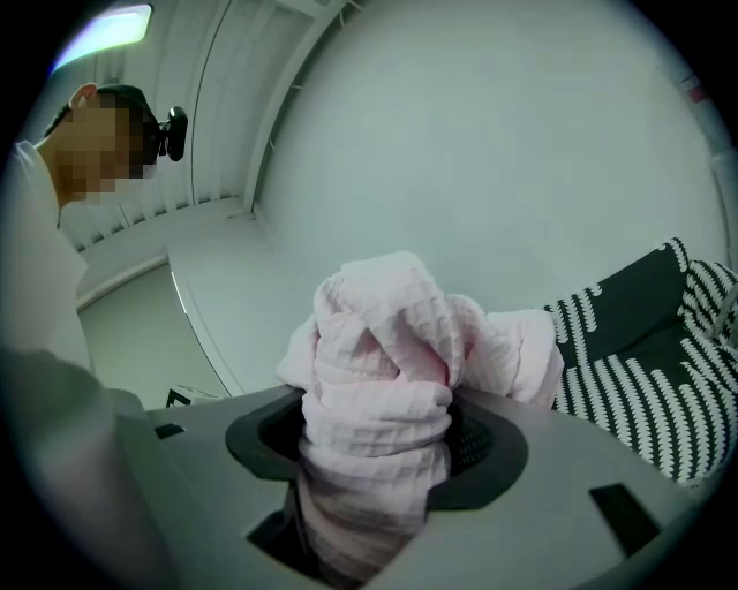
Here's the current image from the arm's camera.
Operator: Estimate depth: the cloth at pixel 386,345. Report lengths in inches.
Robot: 2.9in
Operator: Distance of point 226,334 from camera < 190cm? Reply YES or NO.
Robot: YES
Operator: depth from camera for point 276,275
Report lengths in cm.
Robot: 164.4cm
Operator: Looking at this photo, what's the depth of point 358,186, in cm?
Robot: 92.6cm
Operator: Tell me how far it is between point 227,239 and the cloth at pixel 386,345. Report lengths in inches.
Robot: 83.1in
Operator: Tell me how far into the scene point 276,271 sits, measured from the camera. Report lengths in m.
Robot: 1.665m
